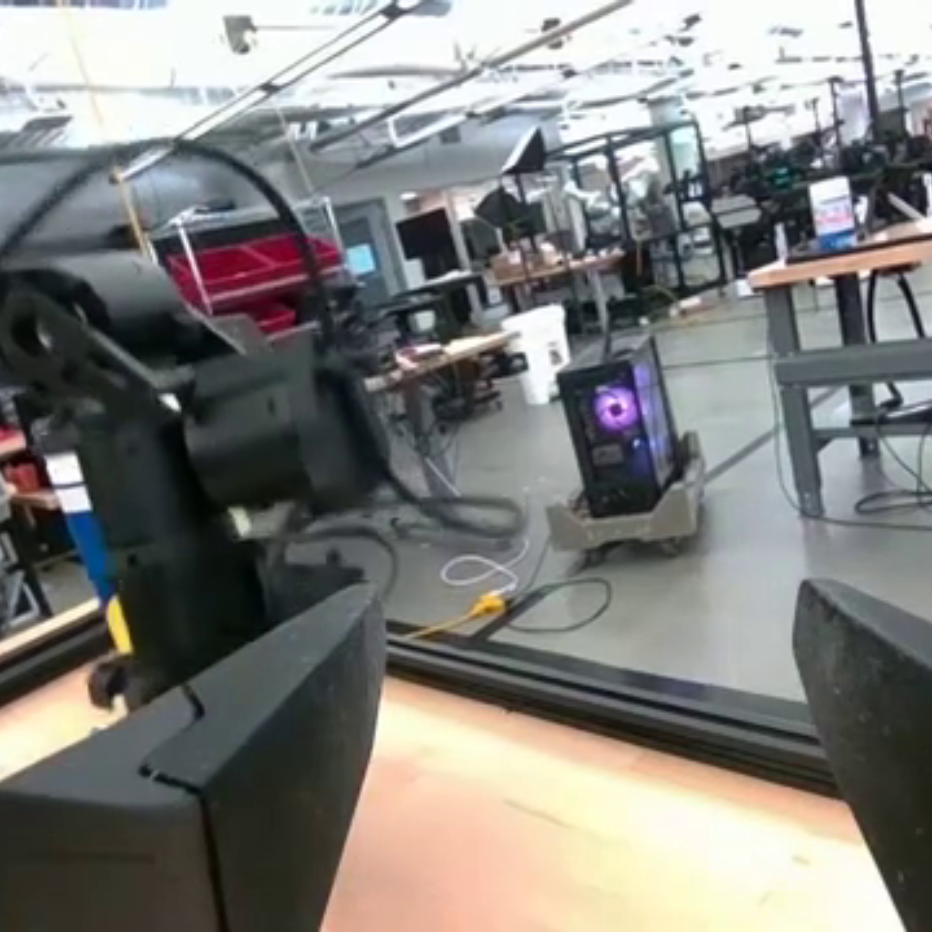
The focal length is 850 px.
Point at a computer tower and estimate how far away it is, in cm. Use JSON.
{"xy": [614, 397], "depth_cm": 250.8}
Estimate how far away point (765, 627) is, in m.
2.073
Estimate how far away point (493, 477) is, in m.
3.788
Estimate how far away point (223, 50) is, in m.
4.452
